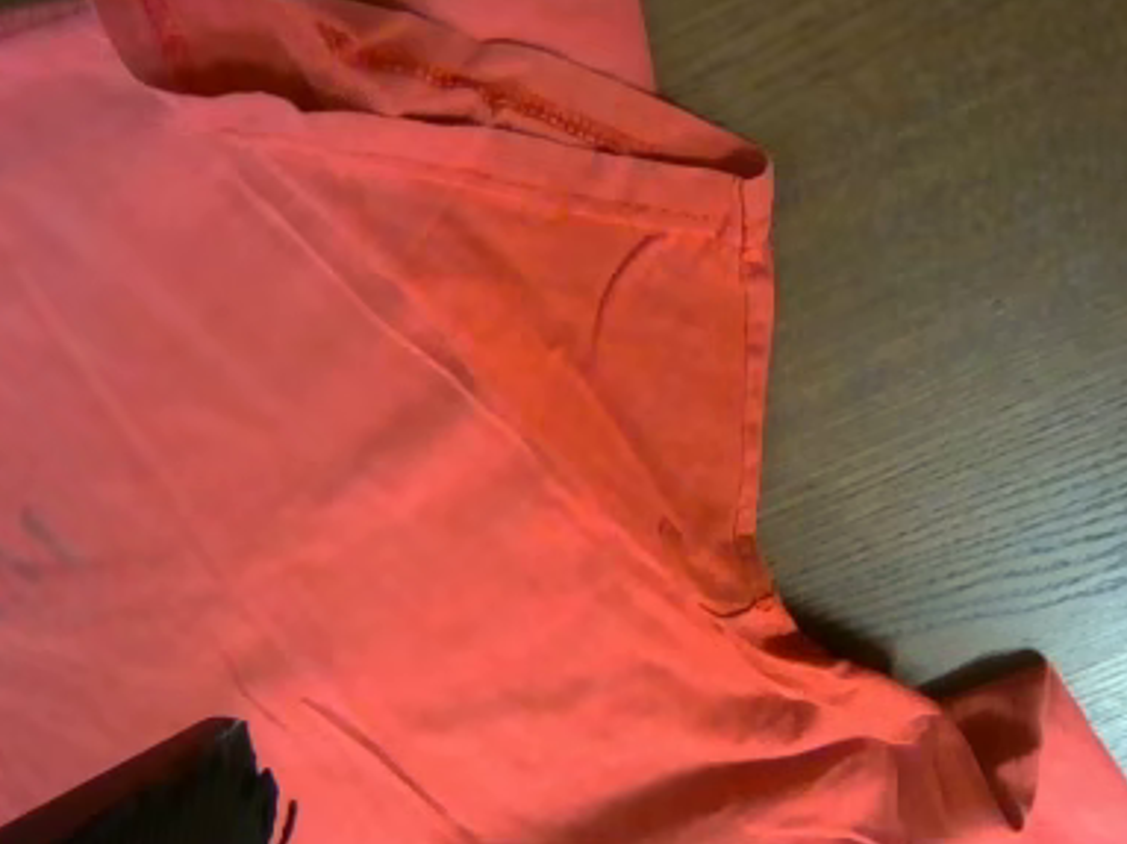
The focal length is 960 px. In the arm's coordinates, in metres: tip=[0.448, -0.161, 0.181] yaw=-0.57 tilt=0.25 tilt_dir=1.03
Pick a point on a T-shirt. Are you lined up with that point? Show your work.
T-shirt: pixel (275, 274)
Going straight down, the gripper lands at: (710, 430)
Gap right in the picture ≈ -0.125 m
Gap up in the picture ≈ 0.046 m
Picture right, in the arm's axes = (cos(yaw), sin(yaw)) = (cos(-0.57), sin(-0.57)) = (0.842, -0.540)
Picture up, in the arm's axes = (-sin(yaw), cos(yaw)) = (0.540, 0.842)
Move = gap right * picture right + gap up * picture up = -0.125 * (0.842, -0.540) + 0.046 * (0.540, 0.842) = (-0.080, 0.106) m
Target = tip + move = (0.448, -0.161) + (-0.080, 0.106) = (0.368, -0.055) m
Length of the move = sqrt((-0.080)^2 + 0.106^2) = 0.133 m
Lined up (within 0.02 m)? 0.133 >= 0.02, so no
